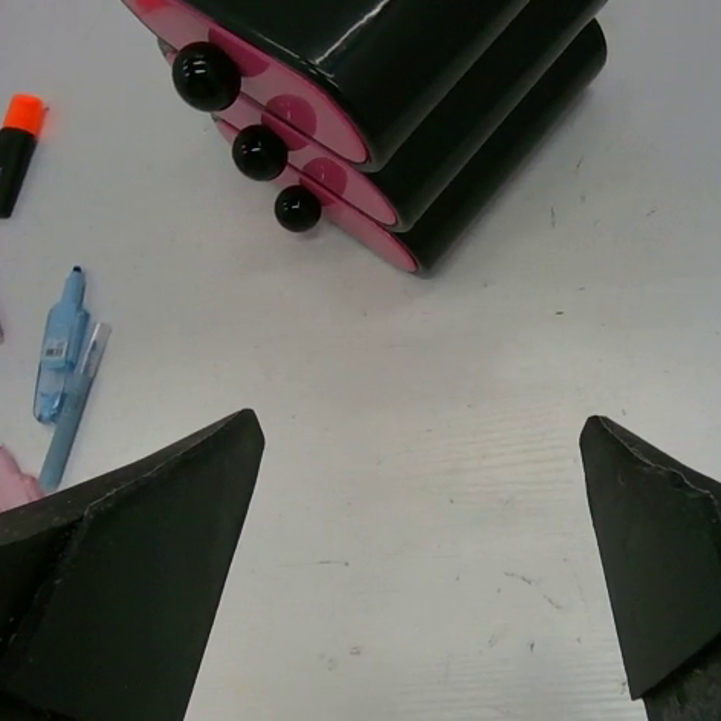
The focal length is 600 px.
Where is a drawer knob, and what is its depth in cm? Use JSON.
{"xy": [205, 72], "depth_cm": 26.9}
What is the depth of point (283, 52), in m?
0.236
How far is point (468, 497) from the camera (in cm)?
35.7
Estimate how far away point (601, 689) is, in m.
0.318
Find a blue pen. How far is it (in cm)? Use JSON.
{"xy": [66, 327], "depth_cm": 41.8}
